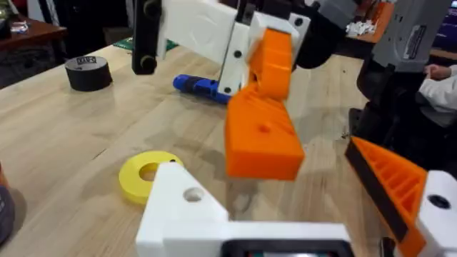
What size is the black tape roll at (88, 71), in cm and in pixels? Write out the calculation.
Real span ≈ 8.5 cm
Edge pixels: (68, 78), (108, 68)
Span in the image = √((108 − 68)² + (78 − 68)²) = 41 px
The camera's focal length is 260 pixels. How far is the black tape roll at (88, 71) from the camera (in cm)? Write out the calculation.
Depth = focal length × real span / span in the image = 260 × 8.5 / 41 = 53.9 cm
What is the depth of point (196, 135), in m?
0.47
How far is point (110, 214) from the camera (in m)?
0.32
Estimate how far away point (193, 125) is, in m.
0.49
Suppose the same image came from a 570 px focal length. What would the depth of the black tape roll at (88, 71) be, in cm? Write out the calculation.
Depth = focal length × real span / span in the image = 570 × 8.5 / 41 = 118.2 cm
